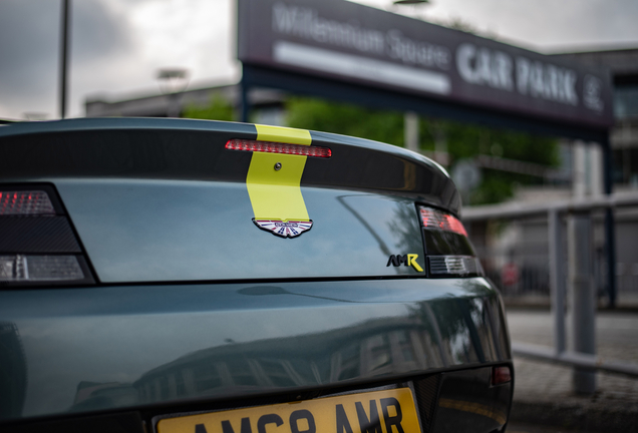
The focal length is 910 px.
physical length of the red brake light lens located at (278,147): 0.21m
